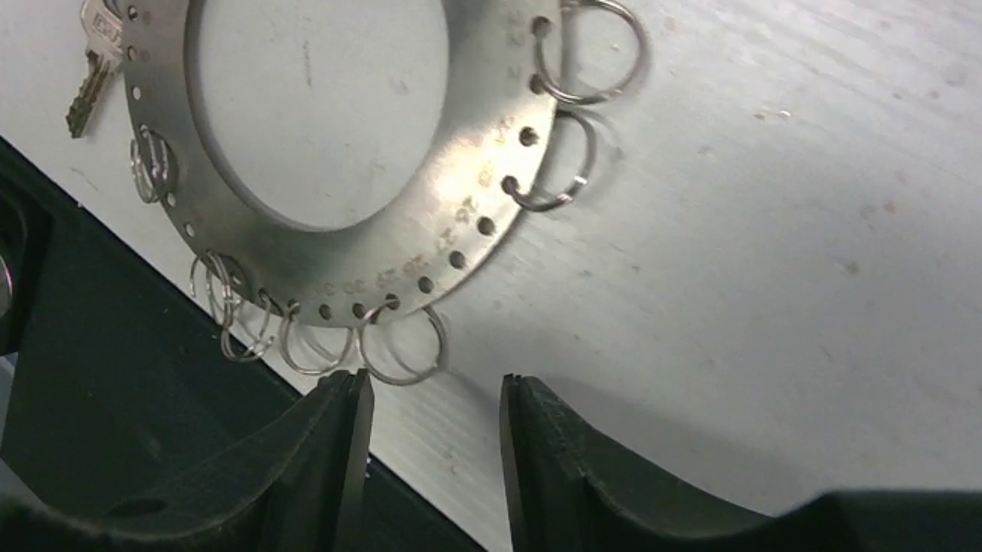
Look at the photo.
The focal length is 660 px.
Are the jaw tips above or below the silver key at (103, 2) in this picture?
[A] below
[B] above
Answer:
A
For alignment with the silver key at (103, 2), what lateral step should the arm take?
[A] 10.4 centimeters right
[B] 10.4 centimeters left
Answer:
B
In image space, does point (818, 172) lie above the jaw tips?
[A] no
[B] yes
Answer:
B
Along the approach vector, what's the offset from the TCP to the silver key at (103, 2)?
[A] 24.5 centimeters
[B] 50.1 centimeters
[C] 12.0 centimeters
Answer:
C
